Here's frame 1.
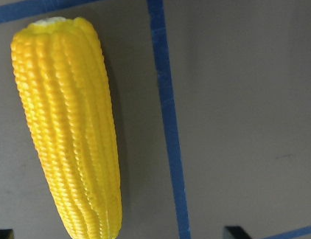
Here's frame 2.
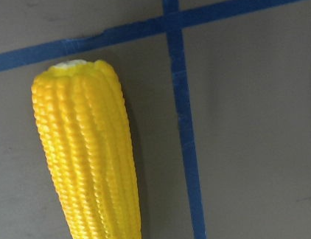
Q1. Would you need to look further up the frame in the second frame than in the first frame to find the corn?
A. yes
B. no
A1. B

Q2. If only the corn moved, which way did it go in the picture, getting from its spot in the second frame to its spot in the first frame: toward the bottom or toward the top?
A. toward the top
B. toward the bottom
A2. A

